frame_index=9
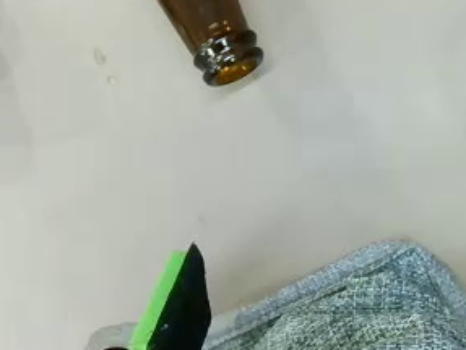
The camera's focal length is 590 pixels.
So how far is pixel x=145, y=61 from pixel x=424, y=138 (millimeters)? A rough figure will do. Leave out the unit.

130

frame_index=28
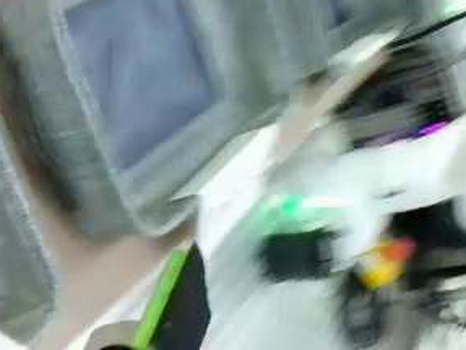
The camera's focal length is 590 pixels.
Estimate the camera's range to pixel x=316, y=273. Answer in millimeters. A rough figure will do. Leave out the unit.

927

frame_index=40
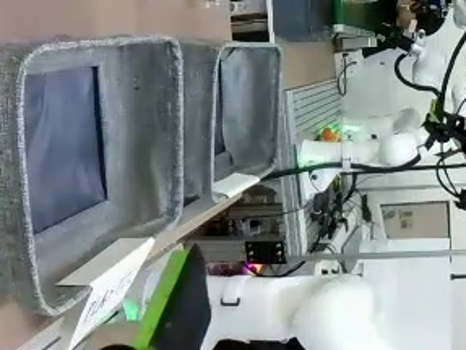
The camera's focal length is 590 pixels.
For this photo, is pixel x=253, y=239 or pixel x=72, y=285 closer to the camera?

pixel x=72, y=285

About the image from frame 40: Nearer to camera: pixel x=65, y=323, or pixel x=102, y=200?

pixel x=65, y=323

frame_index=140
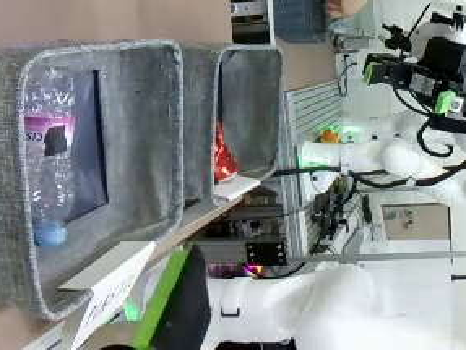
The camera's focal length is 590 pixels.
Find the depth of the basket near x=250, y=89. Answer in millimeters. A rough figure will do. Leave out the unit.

1039

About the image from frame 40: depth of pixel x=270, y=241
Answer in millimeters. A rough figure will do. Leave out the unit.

2311

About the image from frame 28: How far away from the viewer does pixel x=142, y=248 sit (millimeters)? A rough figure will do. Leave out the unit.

571

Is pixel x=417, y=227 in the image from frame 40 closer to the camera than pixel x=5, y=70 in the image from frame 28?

No.

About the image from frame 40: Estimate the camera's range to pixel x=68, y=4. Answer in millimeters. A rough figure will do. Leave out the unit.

632

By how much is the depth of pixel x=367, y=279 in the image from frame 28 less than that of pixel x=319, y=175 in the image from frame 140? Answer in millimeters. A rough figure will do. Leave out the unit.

1135

